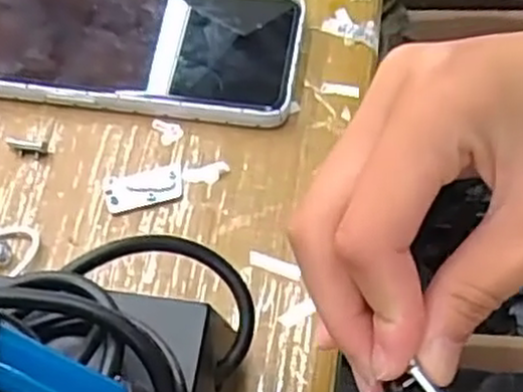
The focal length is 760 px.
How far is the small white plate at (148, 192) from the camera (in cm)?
33.5
